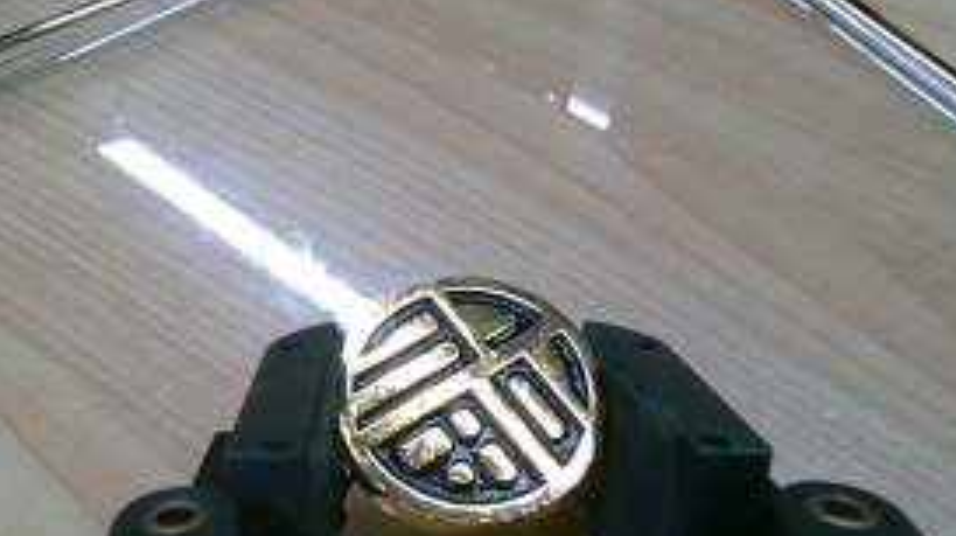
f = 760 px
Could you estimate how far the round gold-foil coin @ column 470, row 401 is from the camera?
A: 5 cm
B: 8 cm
B

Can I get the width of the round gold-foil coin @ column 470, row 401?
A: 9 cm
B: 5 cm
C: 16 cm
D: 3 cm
D

